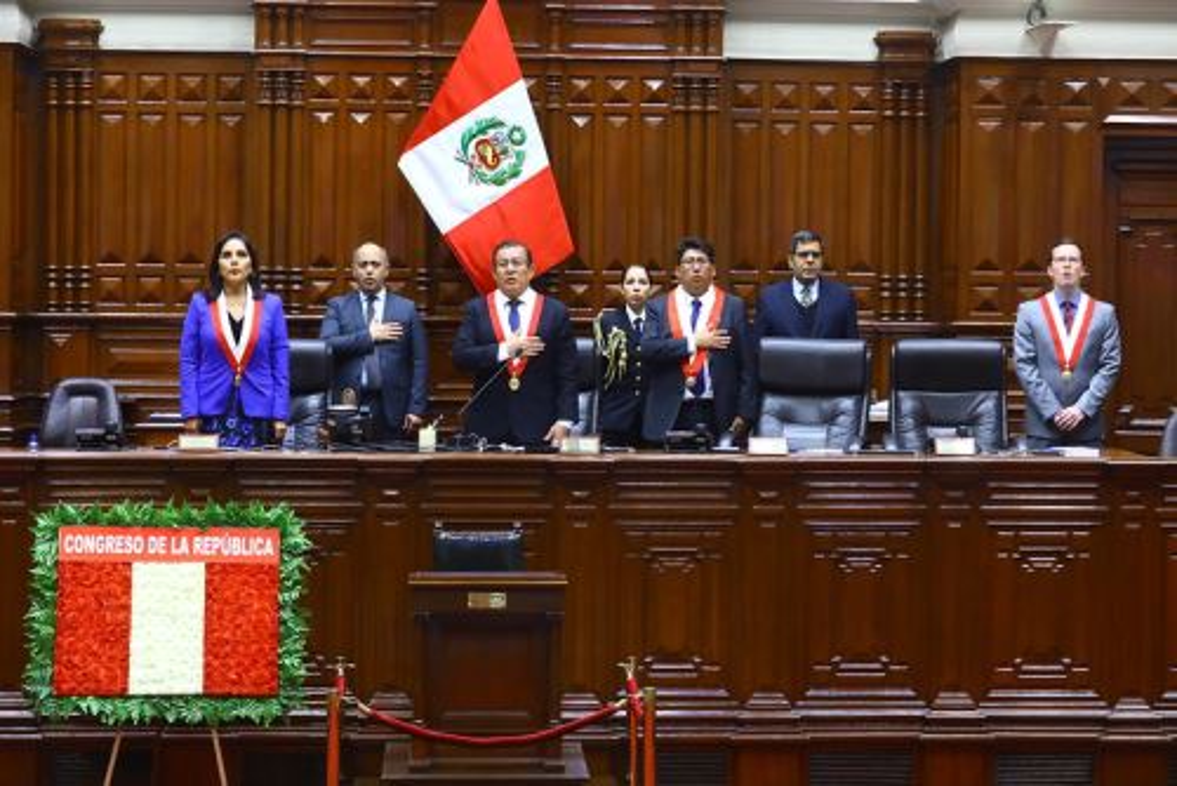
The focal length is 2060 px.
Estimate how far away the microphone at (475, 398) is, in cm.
863.3
